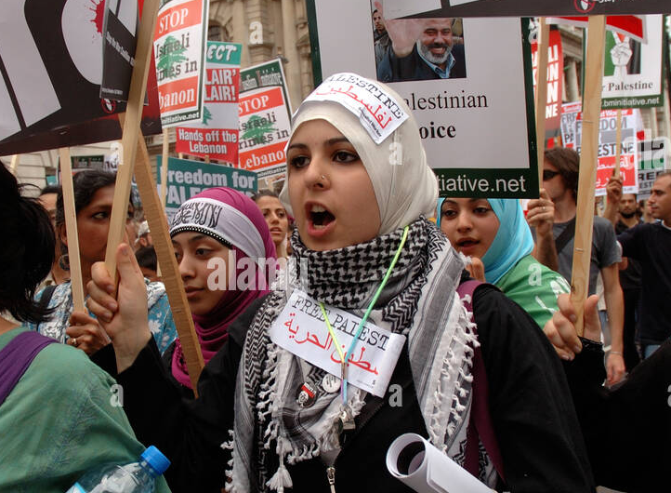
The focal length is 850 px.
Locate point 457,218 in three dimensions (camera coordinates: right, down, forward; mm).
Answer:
(470, -106, 3370)

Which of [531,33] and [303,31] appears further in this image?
[303,31]

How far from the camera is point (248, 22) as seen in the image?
31190 mm

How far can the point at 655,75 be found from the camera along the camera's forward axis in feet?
26.4

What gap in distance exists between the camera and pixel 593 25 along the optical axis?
2.42m

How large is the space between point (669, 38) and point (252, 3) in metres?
22.6

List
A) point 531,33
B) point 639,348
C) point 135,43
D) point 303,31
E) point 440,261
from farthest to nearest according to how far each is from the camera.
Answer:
point 303,31, point 639,348, point 531,33, point 135,43, point 440,261

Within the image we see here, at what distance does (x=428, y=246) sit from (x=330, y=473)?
563 mm

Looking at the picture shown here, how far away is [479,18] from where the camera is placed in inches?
113

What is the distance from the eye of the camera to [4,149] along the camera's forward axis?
2692 mm

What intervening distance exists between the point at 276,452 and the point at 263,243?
1.57 m

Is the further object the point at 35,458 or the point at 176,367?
the point at 176,367

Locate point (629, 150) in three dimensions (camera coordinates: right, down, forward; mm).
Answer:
(3929, -1267, 11957)

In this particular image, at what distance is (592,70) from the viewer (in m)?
2.37

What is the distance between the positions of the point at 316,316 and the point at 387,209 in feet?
0.95

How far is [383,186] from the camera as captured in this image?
192cm

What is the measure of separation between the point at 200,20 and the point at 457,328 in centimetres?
547

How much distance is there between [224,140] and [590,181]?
18.0 feet

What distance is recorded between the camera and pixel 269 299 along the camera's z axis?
6.84 feet

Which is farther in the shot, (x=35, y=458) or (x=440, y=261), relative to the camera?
(x=440, y=261)

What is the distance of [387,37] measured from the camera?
3156mm

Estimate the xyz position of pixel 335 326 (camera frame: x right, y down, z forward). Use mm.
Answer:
(0, 180, 1890)

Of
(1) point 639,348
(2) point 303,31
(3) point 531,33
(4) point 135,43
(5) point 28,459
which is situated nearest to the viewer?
(5) point 28,459
